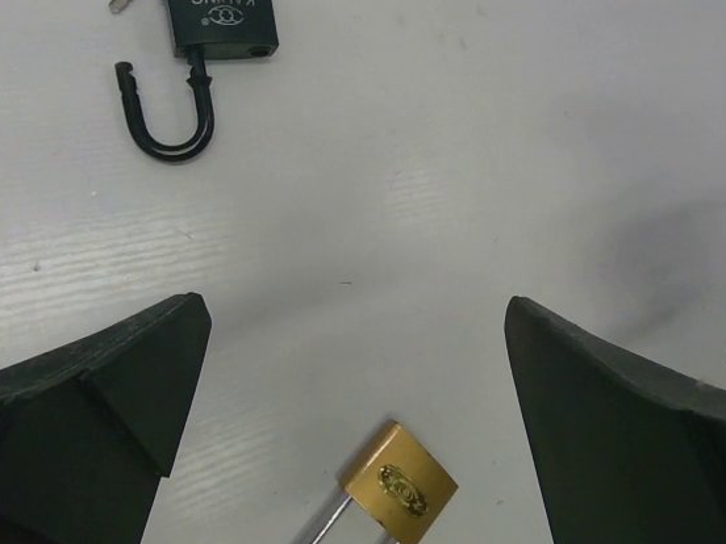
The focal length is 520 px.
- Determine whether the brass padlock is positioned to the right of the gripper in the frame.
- yes
